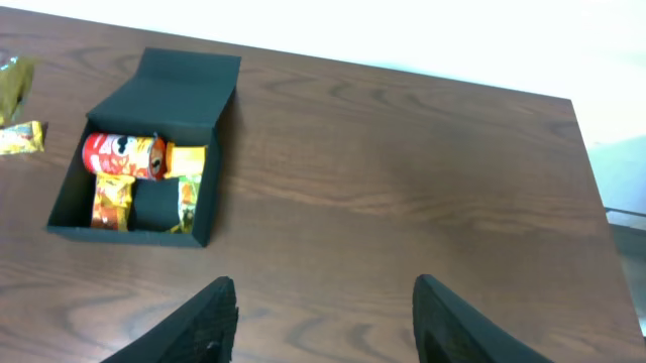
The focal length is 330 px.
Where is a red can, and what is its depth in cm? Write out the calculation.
Pixel: (117, 154)
Endpoints: (123, 173), (125, 136)
Span in the image = √((125 − 123)² + (173 − 136)²) = 37 px
Actual span ≈ 5.9 cm
Distance = focal length × actual span ÷ span in the image = 330 × 5.9 ÷ 37 = 52.6 cm
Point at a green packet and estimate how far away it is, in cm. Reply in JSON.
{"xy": [189, 182], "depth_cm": 54.7}
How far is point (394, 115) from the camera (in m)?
0.678
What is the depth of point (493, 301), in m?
0.532
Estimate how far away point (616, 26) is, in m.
0.599
